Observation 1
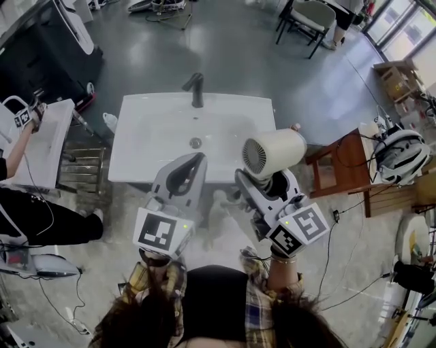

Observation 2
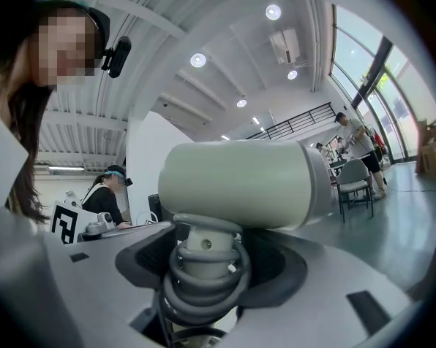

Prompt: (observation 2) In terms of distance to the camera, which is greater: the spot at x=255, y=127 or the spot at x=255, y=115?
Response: The spot at x=255, y=127

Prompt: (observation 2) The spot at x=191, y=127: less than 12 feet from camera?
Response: No

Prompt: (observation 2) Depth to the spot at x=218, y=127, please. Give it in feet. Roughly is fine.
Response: 22 feet

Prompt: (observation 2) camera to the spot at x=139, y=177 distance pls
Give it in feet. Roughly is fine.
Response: 4 feet

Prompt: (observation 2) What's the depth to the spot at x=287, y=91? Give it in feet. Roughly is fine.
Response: 14 feet

